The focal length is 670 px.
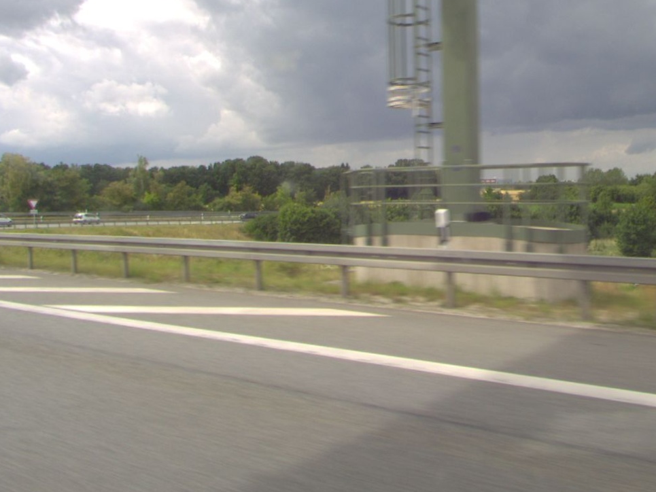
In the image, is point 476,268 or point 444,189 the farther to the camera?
point 444,189

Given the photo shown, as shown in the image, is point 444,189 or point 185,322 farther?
point 444,189

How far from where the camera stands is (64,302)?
1078cm

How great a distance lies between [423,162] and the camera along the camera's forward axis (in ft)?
40.3

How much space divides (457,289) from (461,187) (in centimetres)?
176

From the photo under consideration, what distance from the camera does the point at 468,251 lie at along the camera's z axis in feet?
29.8

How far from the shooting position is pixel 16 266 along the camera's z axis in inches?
687

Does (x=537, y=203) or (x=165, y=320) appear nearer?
(x=165, y=320)

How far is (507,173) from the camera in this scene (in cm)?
1047

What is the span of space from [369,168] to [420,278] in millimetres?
2177

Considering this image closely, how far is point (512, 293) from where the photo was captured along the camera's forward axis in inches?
416

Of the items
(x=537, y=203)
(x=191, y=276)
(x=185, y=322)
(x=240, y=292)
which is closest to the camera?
(x=185, y=322)

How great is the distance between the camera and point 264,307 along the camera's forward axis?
31.9 feet

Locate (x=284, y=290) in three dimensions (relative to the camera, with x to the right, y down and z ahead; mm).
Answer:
(-695, 726, 11787)

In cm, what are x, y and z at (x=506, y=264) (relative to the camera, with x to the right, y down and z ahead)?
(239, 25, 877)

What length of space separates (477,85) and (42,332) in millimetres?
7593

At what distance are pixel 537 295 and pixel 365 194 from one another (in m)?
3.69

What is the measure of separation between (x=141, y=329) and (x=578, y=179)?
6757mm

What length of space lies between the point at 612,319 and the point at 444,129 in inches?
188

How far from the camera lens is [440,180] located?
1125cm

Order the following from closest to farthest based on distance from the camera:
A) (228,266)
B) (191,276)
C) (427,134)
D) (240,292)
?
(240,292)
(427,134)
(191,276)
(228,266)

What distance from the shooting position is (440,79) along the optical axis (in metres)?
11.7

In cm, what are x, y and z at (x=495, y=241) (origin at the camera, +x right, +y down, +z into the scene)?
(275, -6, 1072)
